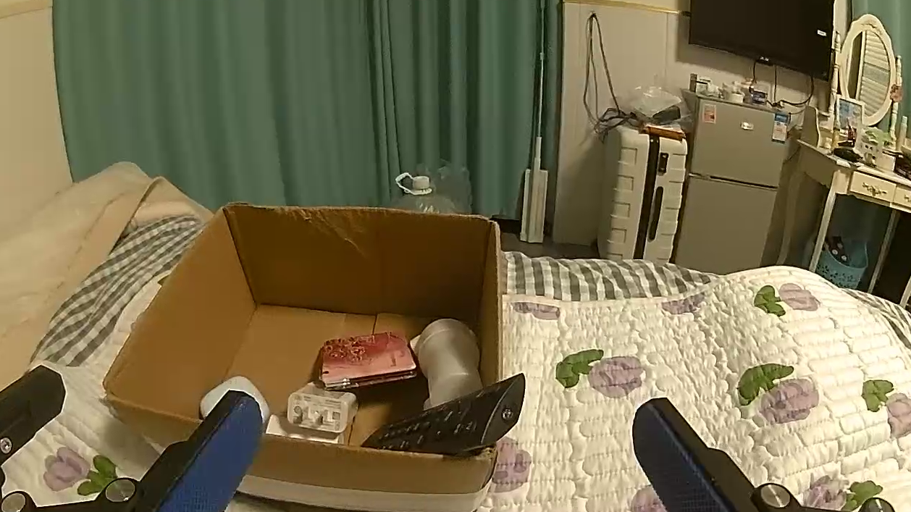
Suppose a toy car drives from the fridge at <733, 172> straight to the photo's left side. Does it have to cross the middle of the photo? yes
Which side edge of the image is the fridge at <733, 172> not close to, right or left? left
